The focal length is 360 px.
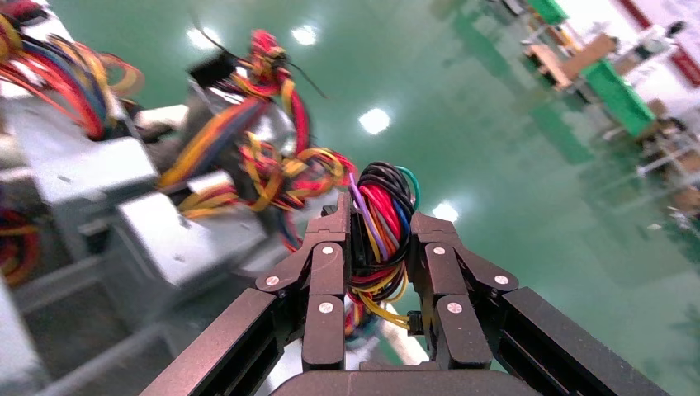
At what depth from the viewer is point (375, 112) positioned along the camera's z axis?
2428 mm

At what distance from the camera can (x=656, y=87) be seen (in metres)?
5.415

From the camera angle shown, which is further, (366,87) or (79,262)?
(366,87)

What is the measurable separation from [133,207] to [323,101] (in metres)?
2.016

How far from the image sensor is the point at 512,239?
2.689m

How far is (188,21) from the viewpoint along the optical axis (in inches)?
72.15

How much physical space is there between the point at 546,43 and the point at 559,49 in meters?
0.270

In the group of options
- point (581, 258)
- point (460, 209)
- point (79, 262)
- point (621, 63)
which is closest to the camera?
point (79, 262)

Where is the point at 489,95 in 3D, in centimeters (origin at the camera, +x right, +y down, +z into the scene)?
(144.3, -112.3, 377.1)

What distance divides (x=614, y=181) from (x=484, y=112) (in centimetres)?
242.1

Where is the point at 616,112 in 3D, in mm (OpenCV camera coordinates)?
(3485, -1183, 4714)

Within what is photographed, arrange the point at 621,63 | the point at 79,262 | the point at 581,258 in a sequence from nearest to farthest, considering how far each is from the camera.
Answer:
the point at 79,262
the point at 581,258
the point at 621,63

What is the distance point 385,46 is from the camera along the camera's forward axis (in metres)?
2.962

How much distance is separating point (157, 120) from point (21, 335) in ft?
0.787

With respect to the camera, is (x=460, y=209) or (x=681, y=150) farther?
(x=681, y=150)

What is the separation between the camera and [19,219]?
0.885 ft

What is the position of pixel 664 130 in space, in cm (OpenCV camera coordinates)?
(448.0, -102.6, 512.8)

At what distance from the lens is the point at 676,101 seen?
5328 mm

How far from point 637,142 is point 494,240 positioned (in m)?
4.681

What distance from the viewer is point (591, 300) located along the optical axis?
294.7cm

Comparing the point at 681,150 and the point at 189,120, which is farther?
the point at 681,150

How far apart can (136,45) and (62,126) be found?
65.58 inches

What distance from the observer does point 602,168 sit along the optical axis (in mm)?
4537
